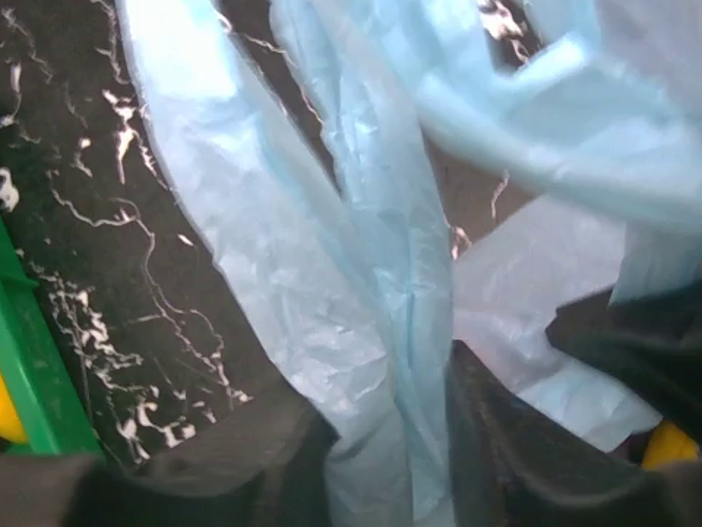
Question: What's the camera's distance to the spot at pixel column 199, row 458? Round it.
Answer: 8 centimetres

Question: Would you say the spot at pixel column 499, row 413 lies more than 5 centimetres from where the camera is?
Answer: yes

Question: Distance from camera: which is greater, the spot at pixel column 581, row 341 or the spot at pixel column 145, row 378?
Answer: the spot at pixel column 145, row 378

Question: For this image, determine the depth of the spot at pixel column 666, row 274. Round it.
Answer: 16 centimetres

Question: Determine the distance from the spot at pixel column 581, row 341 to the spot at pixel column 587, row 460. Round it.
Answer: 13 centimetres

Question: Tell me the distance from the viewpoint to the spot at pixel column 587, row 460. Round it.
Answer: 8 centimetres

Question: How far back from the lens is the spot at pixel column 144, row 176? Round it.
Answer: 39 centimetres

